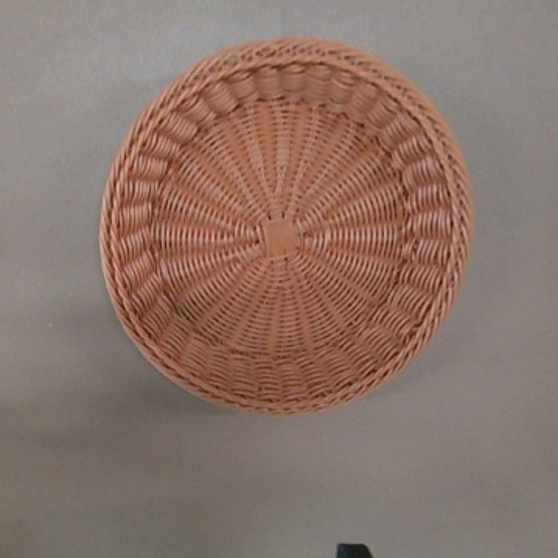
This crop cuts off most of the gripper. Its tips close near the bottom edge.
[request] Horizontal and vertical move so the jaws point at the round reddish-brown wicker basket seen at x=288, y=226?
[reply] right: 8.2 cm, up: 10.5 cm
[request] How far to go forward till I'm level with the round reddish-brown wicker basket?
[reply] 36.8 cm
